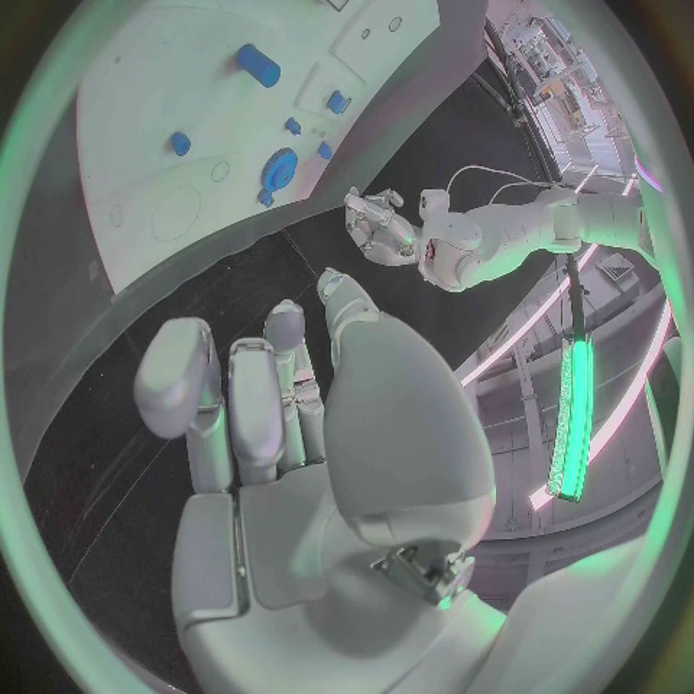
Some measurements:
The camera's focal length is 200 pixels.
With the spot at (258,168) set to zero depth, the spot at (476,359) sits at 192.6 centimetres.
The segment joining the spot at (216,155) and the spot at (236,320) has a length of 68.1 centimetres.
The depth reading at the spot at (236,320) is 73.7 centimetres.
